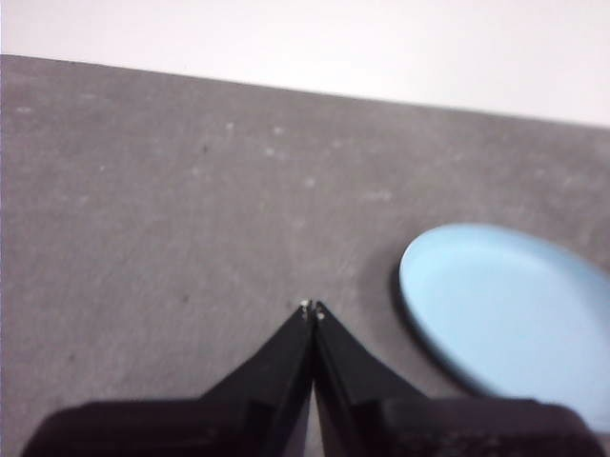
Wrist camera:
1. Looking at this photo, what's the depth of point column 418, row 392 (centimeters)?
8.2
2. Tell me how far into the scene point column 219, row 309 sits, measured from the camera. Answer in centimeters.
30.3
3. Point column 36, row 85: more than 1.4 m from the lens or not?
Nope.
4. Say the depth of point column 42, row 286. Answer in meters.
0.292
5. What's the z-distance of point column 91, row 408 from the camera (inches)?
2.2
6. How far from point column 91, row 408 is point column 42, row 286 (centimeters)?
28.2
